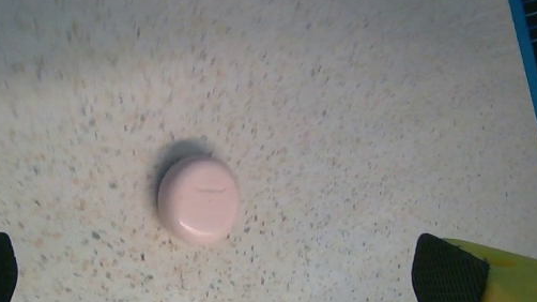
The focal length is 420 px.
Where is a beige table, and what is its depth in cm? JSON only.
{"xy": [348, 11], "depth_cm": 35.3}
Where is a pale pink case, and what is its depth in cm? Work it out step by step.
Pixel: (197, 198)
Edges: (197, 156), (197, 243)
Size in the image = 243 - 156 = 87 px
Physical size: about 4.7 cm
Depth = focal length * physical size / size in the image = 420 * 4.7 / 87 = 22.7 cm
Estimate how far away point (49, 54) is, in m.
0.214
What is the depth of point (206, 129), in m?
0.259
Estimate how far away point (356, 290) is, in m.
0.307
